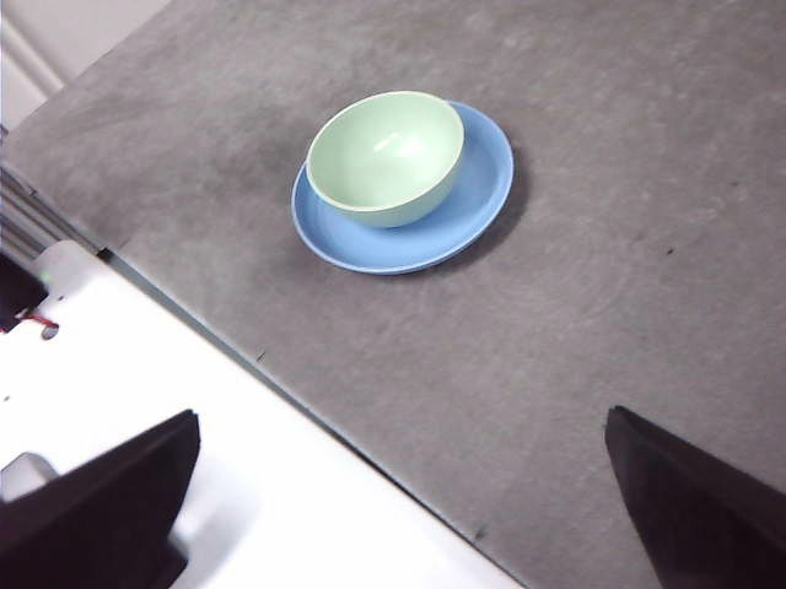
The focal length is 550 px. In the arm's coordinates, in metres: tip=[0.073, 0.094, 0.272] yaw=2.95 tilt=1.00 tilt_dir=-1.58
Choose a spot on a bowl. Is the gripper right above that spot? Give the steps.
Bowl: pixel (383, 158)
Where the gripper would land: (522, 584)
Offset right in the picture ~ -0.083 m
Offset up in the picture ~ 0.355 m
Picture right, in the arm's axes = (cos(yaw), sin(yaw)) = (cos(2.95), sin(2.95)) = (-0.982, 0.190)
Picture up, in the arm's axes = (-sin(yaw), cos(yaw)) = (-0.190, -0.982)
Move = offset right * picture right + offset up * picture up = -0.083 * (-0.982, 0.190) + 0.355 * (-0.190, -0.982) = (0.014, -0.364) m
New position = tip + move = (0.073, 0.094) + (0.014, -0.364) = (0.087, -0.270) m
Distance to move = sqrt(0.014**2 + (-0.364)**2) = 0.364 m
Lined up (within 0.02 m)? 0.364 >= 0.02, so no
